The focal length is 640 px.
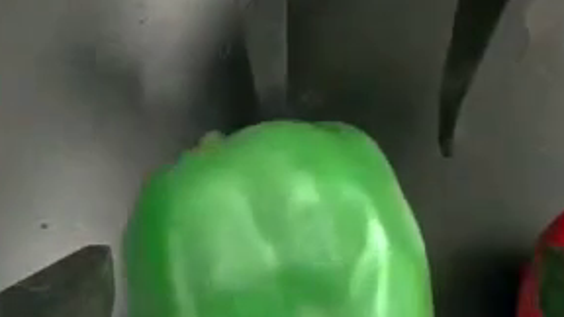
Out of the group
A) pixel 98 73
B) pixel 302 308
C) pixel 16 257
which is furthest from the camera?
pixel 98 73

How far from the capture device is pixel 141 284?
142 millimetres

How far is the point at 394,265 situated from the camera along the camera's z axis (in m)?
0.142

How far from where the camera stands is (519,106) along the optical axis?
0.809ft

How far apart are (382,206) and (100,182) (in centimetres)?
9.7

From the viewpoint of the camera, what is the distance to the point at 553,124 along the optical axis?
0.814 ft

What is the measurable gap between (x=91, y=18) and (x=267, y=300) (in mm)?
127

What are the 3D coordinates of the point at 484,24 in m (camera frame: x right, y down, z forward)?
(0.051, -0.034, 0.161)

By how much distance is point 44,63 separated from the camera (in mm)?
208

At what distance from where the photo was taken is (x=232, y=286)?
5.36 inches

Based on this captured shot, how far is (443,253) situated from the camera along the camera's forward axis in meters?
0.221

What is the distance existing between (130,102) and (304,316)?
10.5 cm

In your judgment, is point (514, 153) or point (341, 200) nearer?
point (341, 200)

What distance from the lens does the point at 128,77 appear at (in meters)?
0.213

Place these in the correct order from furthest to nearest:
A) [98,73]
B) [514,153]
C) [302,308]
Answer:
[514,153] → [98,73] → [302,308]

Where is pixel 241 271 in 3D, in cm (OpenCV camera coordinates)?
(-0.9, 2.4, 13.7)

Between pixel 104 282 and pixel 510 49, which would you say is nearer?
pixel 104 282

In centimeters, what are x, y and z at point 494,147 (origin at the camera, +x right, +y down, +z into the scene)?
(7.9, -0.4, 23.8)

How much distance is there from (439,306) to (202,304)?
0.107m

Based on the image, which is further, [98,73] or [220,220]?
[98,73]

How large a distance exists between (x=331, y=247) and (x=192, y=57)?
107 mm

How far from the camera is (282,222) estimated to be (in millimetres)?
139

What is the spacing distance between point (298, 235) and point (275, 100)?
0.128 feet
